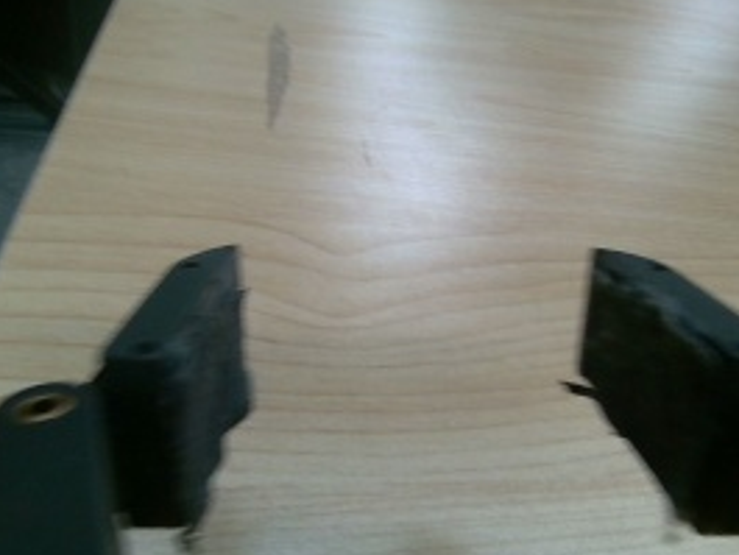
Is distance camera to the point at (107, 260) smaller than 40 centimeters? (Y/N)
Y
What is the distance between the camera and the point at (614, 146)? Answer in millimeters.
about 261 millimeters
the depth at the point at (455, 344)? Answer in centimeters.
about 16.4 centimeters
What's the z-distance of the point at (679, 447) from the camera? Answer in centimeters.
about 7.9 centimeters
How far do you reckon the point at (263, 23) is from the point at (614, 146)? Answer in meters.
about 0.169 meters
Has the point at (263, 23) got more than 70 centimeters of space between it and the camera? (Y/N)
N
